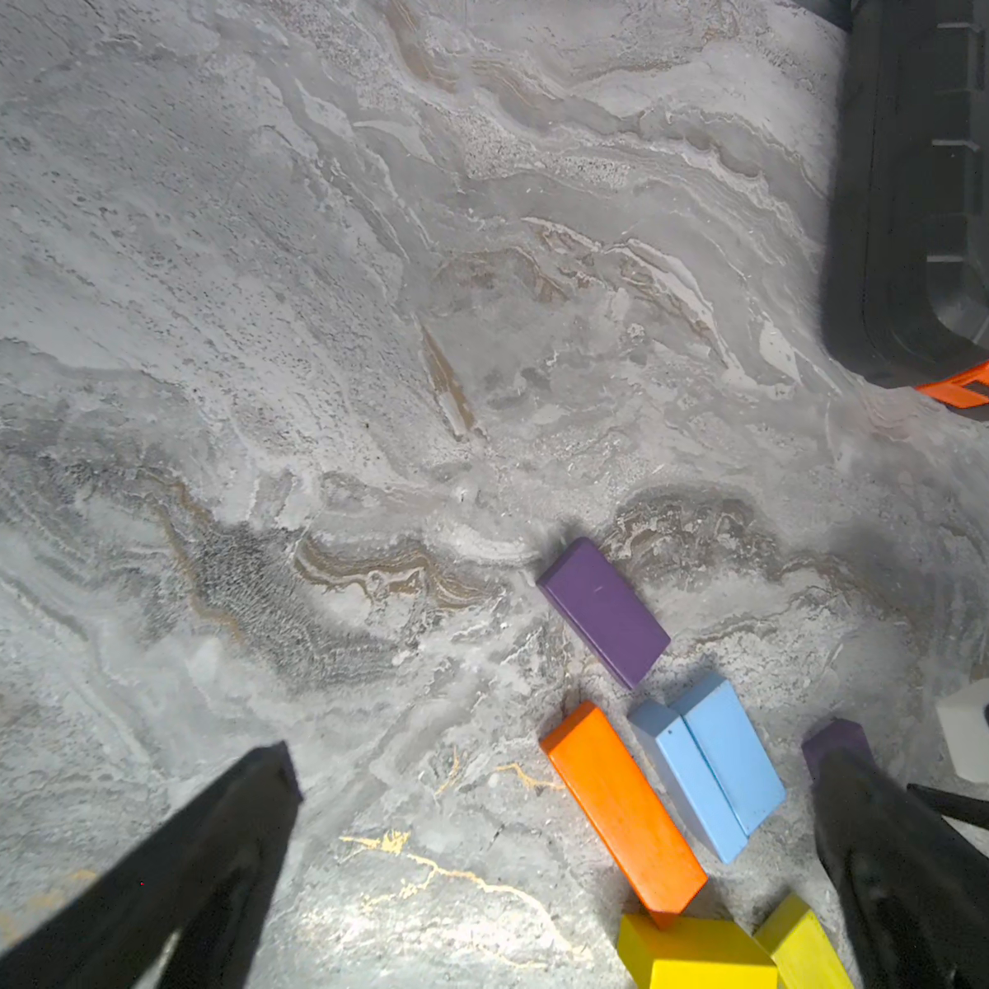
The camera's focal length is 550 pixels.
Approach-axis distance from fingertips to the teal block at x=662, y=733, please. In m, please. About 0.097 m.
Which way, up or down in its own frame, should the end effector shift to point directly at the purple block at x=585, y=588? Down.
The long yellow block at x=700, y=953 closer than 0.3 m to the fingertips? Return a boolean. True
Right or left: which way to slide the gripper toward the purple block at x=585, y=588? Right.
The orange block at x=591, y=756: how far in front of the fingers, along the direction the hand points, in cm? About 9.4 cm.
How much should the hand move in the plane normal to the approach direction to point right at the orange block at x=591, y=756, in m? Right: 0.016 m; down: 0.118 m.
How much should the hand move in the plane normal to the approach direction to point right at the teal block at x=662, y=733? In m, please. Right: 0.045 m; down: 0.108 m.
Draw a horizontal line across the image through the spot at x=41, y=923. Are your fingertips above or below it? Above.
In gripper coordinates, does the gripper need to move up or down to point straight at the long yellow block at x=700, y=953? Down.
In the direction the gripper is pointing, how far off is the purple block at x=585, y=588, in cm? About 13.2 cm.
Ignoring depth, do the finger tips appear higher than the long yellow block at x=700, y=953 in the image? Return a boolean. True.
